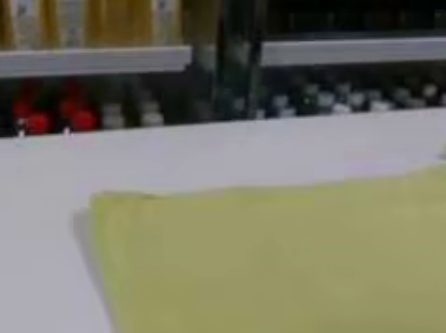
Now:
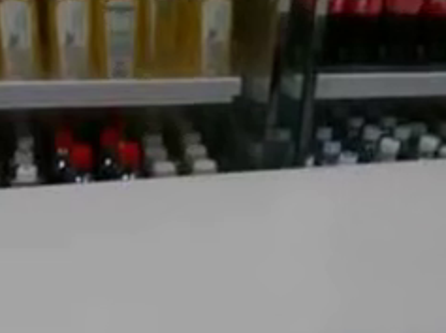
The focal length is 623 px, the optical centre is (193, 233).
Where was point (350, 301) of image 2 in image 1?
[231, 233]
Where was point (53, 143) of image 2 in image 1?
[13, 113]
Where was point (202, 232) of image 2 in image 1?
[109, 178]
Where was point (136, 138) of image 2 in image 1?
[94, 107]
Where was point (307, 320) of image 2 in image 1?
[188, 249]
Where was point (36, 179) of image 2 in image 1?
out of view
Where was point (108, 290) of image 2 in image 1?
[13, 226]
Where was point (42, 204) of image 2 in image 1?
out of view
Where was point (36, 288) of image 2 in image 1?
out of view
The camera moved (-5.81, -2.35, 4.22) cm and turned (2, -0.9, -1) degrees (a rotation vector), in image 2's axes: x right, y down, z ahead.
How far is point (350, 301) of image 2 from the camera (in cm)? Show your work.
Same point in image 1: (231, 233)
Lens distortion: small
With the camera's turn undone = (231, 233) rotated by (-2, 0.9, 1) degrees = (241, 256)
Parallax in x = 241 − 350 = -109 px
Pixels from centre = 241 − 193 = 48 px
Depth = (focal length × move right − pixels from centre × move ahead) / parallax = (623 × (-5.81) − 48 × 4.22) / (-109) = (-3619.63 − 202.56) / (-109) = -3822.19 / (-109) = 35.1 cm
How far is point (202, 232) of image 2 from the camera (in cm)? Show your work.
Same point in image 1: (109, 178)
Lens distortion: small
With the camera's turn undone = (109, 178) rotated by (-2, 0.9, 1) degrees = (120, 199)
Parallax in x = 120 − 202 = -82 px
Pixels from centre = 120 − 193 = -73 px
Depth = (focal length × move right − pixels from centre × move ahead) / parallax = (623 × (-5.81) − (-73) × 4.22) / (-82) = (-3619.63 − (-308.06)) / (-82) = -3311.57 / (-82) = 40.4 cm
